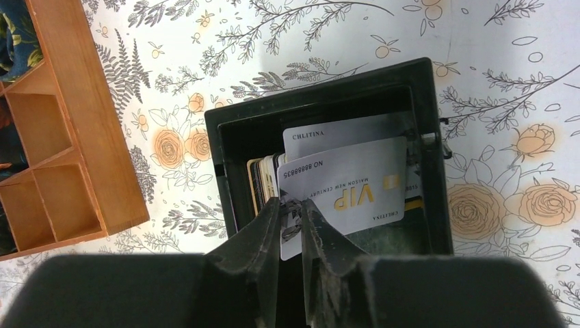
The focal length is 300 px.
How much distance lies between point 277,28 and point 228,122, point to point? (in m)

0.110 m or so.

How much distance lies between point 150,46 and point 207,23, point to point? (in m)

0.069 m or so.

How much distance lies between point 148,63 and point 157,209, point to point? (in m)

0.146 m or so.

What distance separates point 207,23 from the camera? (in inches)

It's roughly 9.7 in from the lens.

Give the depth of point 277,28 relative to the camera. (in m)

0.223 m from the camera.

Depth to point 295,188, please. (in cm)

Somewhere near 13.9 cm.

